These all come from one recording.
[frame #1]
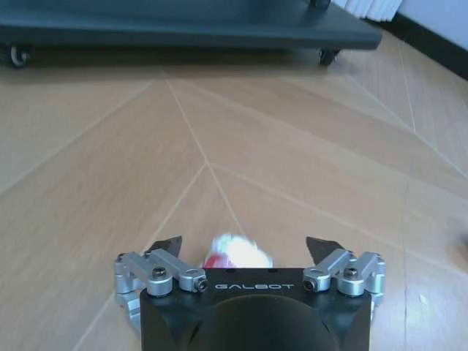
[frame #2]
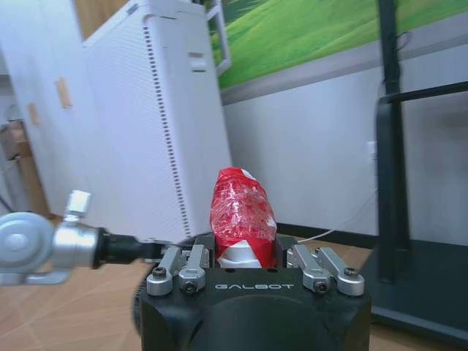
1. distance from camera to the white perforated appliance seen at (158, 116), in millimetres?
1030 millimetres
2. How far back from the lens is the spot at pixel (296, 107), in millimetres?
1227 millimetres
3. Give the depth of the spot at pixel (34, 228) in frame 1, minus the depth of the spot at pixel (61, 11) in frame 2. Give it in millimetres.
-1174 millimetres
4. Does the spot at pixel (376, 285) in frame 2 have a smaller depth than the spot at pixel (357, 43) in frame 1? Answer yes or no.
No
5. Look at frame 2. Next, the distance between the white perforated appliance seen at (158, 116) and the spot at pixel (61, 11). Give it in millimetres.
926 millimetres
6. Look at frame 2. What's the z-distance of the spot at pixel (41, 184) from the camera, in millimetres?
2568 millimetres
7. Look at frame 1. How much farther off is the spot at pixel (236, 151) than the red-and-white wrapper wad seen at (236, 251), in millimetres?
155 millimetres
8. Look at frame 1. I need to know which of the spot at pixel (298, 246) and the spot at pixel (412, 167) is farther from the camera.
The spot at pixel (412, 167)
